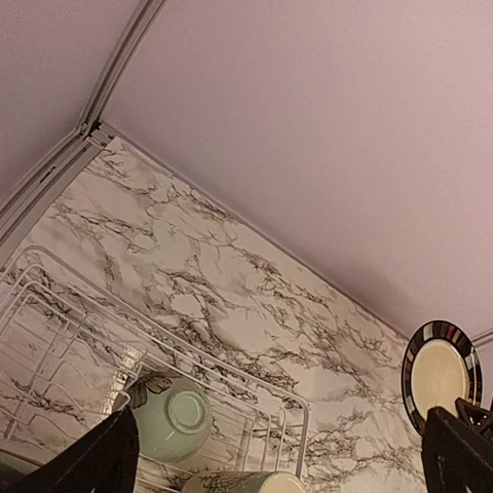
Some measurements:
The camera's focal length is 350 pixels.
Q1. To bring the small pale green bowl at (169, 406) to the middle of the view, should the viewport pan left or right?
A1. left

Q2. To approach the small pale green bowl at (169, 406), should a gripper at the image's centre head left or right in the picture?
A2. left

